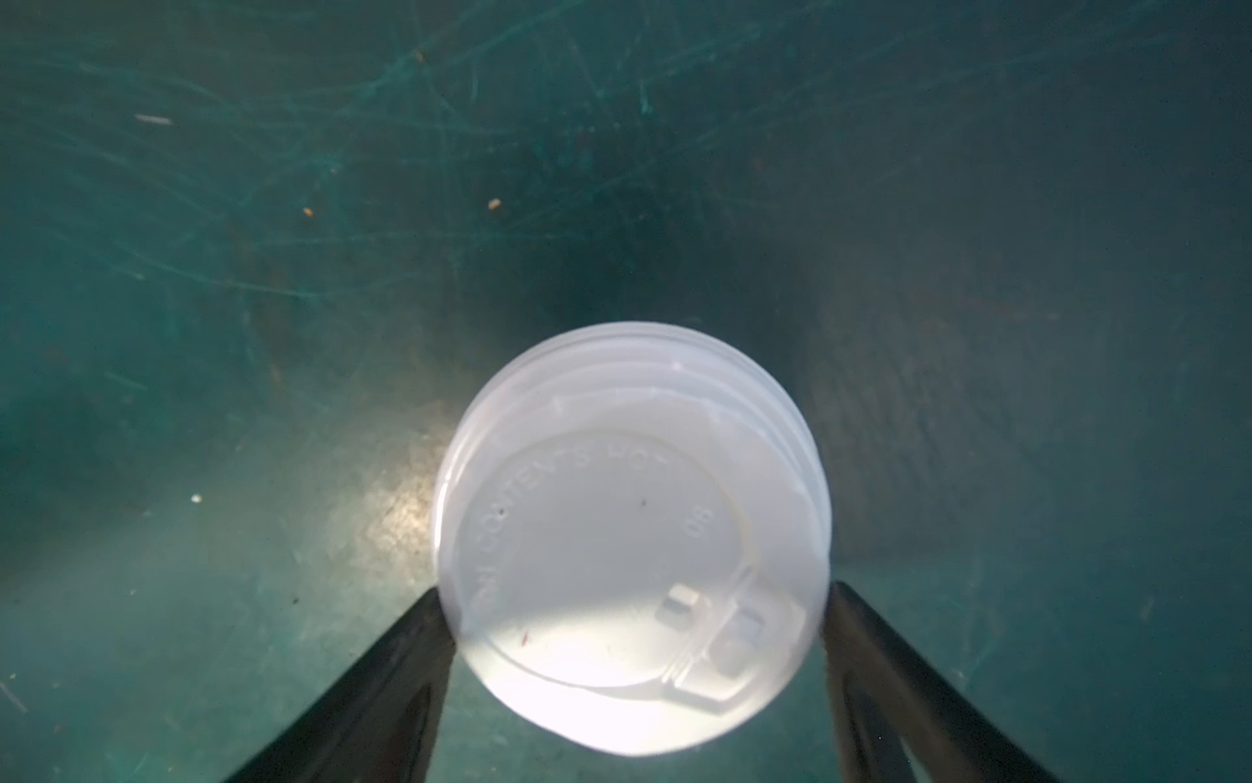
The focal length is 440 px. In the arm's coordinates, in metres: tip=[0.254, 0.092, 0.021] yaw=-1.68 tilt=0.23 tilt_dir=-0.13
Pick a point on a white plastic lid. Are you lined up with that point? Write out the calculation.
White plastic lid: pixel (632, 512)
Going straight down, the gripper lands at: (627, 625)
Gap right in the image ~ 0.000 m
Gap up in the image ~ 0.028 m
Image right, in the arm's axes = (cos(yaw), sin(yaw)) = (cos(-1.68), sin(-1.68)) = (-0.109, -0.994)
Image up, in the arm's axes = (-sin(yaw), cos(yaw)) = (0.994, -0.109)
Move = gap right * image right + gap up * image up = 0.000 * (-0.109, -0.994) + 0.028 * (0.994, -0.109) = (0.028, -0.003) m
New position = tip + move = (0.254, 0.092) + (0.028, -0.003) = (0.282, 0.089) m
Length of the move = sqrt(0.028**2 + (-0.003)**2) = 0.028 m
Lined up (within 0.02 m)? 0.028 >= 0.02, so no
